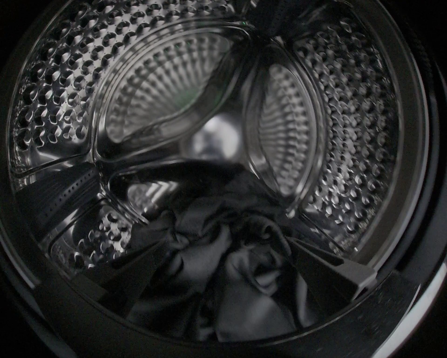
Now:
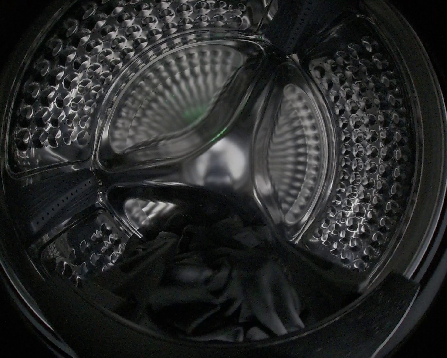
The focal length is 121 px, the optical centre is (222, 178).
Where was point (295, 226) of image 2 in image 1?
[290, 197]
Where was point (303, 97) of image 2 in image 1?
[290, 76]
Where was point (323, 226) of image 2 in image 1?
[316, 193]
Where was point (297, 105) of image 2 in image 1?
[284, 84]
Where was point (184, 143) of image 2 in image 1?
[177, 125]
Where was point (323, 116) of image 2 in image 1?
[309, 93]
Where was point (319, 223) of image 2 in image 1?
[312, 191]
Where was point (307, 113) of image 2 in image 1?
[294, 91]
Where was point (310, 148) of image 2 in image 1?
[299, 123]
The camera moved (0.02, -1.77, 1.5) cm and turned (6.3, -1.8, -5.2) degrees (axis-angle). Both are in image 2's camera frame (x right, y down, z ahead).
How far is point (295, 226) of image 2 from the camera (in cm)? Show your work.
Same point in image 1: (290, 197)
Lens distortion: too large to triangulate
Depth by eye ≈ 24.1 cm
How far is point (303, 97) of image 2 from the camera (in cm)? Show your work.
Same point in image 1: (290, 76)
Lens distortion: too large to triangulate
Depth by eye ≈ 19.0 cm
